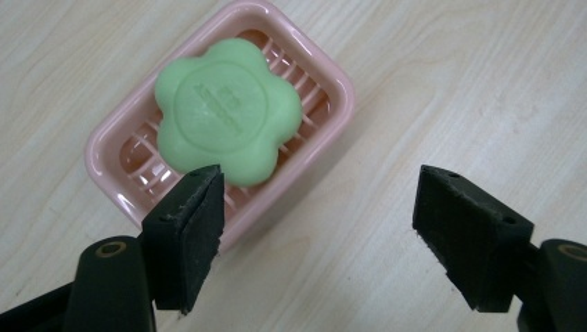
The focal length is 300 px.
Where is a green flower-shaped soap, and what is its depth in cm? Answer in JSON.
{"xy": [231, 105], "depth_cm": 12.3}
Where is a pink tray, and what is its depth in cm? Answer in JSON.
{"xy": [129, 170], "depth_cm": 15.4}
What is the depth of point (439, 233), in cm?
8.7
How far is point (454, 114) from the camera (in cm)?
17.8
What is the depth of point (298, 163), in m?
0.142
